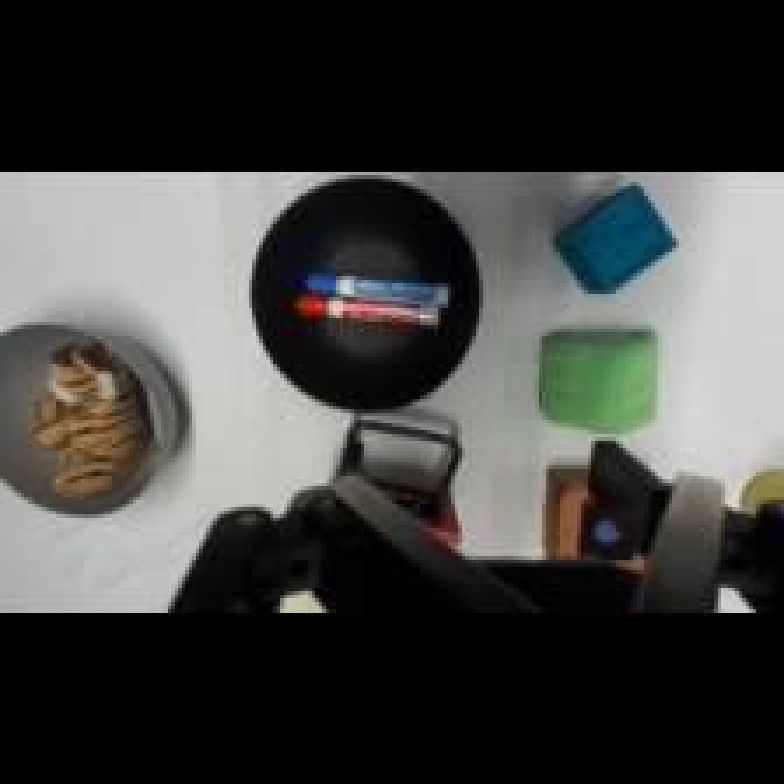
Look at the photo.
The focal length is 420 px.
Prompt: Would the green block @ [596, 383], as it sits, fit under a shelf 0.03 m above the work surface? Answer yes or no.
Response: No

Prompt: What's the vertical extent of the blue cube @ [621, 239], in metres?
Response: 0.050 m

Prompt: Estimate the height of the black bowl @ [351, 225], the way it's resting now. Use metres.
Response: 0.055 m

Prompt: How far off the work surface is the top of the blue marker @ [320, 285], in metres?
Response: 0.028 m

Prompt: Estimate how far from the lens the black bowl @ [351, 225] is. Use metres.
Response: 0.359 m

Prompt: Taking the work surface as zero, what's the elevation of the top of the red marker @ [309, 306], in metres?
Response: 0.024 m

